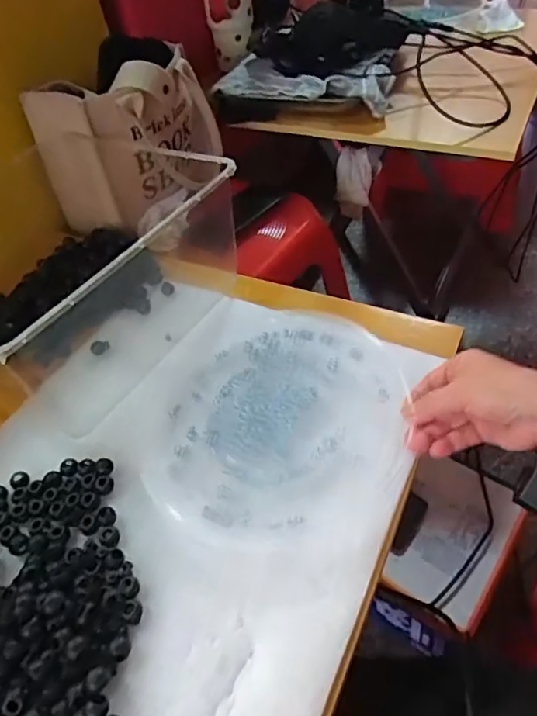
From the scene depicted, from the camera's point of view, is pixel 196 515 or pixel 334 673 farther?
pixel 196 515

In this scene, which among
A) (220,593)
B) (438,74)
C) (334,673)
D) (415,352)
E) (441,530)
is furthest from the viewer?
(438,74)

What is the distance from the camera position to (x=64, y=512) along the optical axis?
0.51m

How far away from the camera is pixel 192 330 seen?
0.64 metres

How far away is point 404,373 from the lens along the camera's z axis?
532mm

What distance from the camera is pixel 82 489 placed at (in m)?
0.52

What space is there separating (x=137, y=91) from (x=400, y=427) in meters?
0.55

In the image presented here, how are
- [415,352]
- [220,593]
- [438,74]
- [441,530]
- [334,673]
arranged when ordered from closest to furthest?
[334,673] < [220,593] < [415,352] < [441,530] < [438,74]

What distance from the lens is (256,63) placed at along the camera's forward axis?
95.7 cm

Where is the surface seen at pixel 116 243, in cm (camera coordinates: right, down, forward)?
(-21.3, -16.5, 77.5)

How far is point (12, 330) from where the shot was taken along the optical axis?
669 mm

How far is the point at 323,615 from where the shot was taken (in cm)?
42.7

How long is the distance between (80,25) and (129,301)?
541mm

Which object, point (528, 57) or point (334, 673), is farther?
point (528, 57)

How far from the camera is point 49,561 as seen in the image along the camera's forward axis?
47.8cm

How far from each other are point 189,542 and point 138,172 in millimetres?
527

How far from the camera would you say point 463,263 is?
1336 millimetres

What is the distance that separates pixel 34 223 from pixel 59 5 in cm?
36.4

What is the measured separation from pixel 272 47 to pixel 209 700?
2.941 ft

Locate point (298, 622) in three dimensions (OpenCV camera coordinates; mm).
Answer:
(23, 194, 429)

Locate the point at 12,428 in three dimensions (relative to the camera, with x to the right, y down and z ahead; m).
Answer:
(-0.258, 0.068, 0.582)

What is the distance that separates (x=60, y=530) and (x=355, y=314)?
1.202ft
